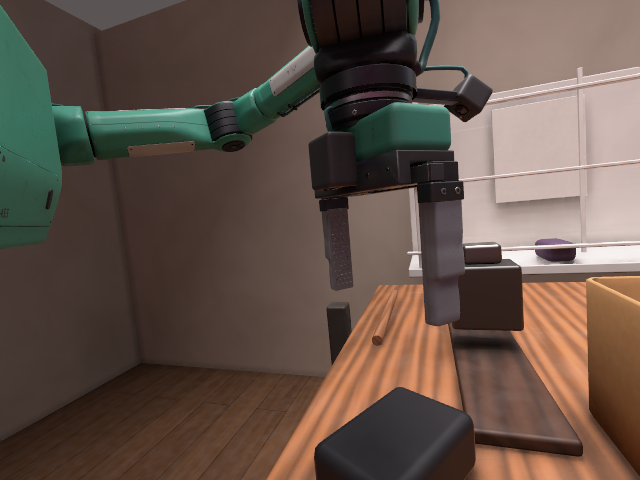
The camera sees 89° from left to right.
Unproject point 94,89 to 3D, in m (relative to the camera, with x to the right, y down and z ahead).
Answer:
(-1.468, -0.980, 2.113)

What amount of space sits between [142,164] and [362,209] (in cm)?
148.4

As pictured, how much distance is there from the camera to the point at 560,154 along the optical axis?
1.200m

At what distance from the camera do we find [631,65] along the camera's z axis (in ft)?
4.284

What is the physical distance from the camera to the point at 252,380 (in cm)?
191.9

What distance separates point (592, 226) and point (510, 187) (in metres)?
0.324

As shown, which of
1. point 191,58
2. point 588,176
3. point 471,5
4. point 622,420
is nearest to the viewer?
point 622,420

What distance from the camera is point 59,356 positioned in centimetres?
182.1

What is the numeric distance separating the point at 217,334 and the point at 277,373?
462mm

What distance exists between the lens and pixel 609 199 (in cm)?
119.3

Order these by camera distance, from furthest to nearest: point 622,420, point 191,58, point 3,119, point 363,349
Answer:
point 191,58 → point 363,349 → point 3,119 → point 622,420

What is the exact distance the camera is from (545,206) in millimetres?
1258

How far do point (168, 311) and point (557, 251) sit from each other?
7.104 ft

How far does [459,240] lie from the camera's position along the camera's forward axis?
0.190 m

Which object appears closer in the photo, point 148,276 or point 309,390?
point 309,390

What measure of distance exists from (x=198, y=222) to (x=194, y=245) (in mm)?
152

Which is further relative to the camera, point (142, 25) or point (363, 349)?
point (142, 25)

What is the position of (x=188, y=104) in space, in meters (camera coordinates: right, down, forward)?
(-0.796, -0.821, 1.966)

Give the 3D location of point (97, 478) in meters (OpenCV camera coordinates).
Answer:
(-0.867, 0.929, 1.264)

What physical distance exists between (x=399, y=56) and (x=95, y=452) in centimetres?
189.9

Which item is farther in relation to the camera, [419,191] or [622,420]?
[622,420]

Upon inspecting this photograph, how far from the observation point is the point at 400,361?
1.564 ft

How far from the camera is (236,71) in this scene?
1845mm
